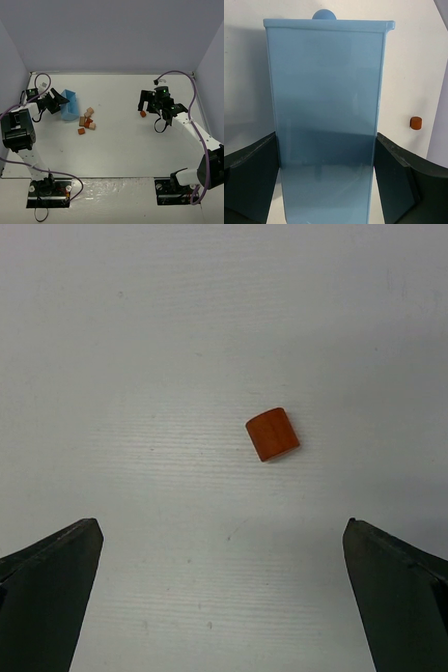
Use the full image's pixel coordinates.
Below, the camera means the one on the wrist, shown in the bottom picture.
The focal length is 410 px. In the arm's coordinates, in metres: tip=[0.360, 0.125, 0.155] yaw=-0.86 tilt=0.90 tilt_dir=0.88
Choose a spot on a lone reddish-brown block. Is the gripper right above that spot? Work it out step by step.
Lone reddish-brown block: at (271, 434)
Where the gripper would land: (266, 504)
Gap right in the image ≈ 0.007 m
Gap up in the image ≈ 0.049 m
Image right, in the arm's axes = (cos(yaw), sin(yaw)) = (cos(-0.86), sin(-0.86)) = (0.652, -0.758)
Image up, in the arm's axes = (-sin(yaw), cos(yaw)) = (0.758, 0.652)
Move = gap right × image right + gap up × image up = 0.007 × (0.652, -0.758) + 0.049 × (0.758, 0.652) = (0.042, 0.027) m
New position = tip + move = (0.360, 0.125) + (0.042, 0.027) = (0.402, 0.152) m
Length of the move = √(0.042² + 0.027²) = 0.050 m
Lined up (within 0.02 m)? 0.050 ≥ 0.02, so no
